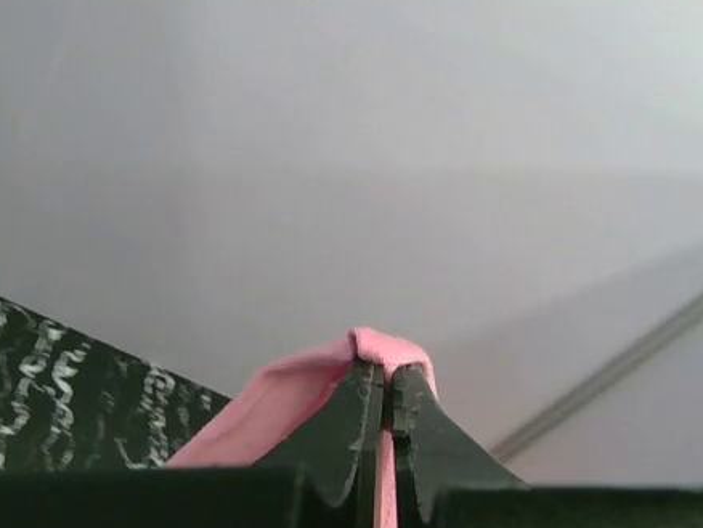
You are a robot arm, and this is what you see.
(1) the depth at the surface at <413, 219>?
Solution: around 0.863m
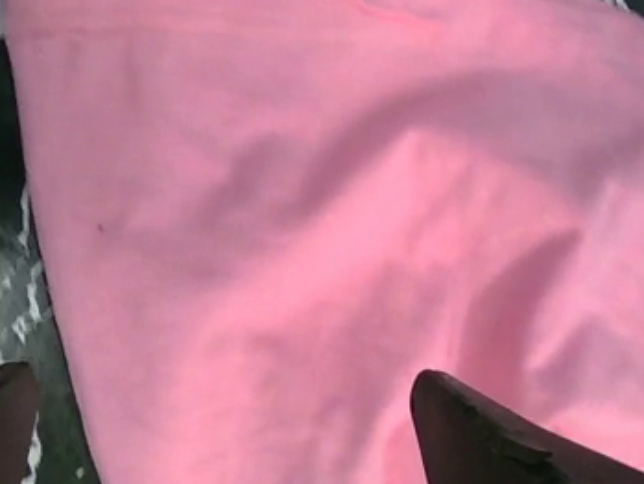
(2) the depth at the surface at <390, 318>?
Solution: around 0.275m
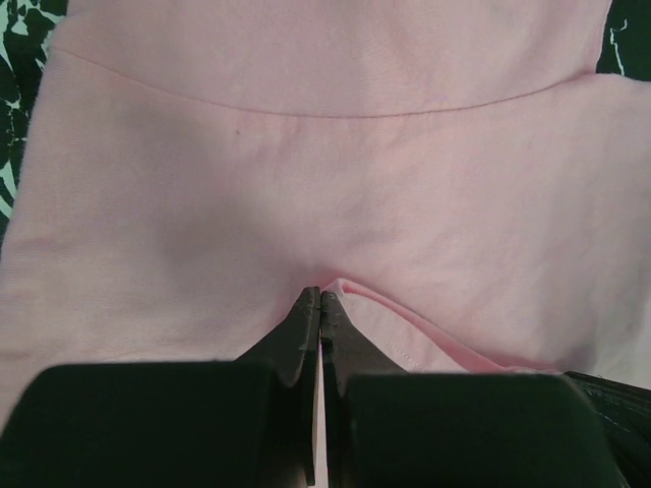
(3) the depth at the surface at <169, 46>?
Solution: around 0.124m
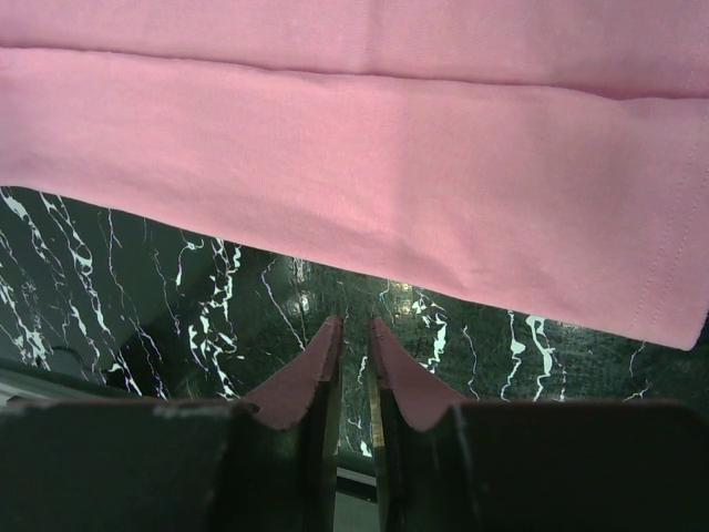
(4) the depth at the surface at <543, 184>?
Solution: around 0.183m
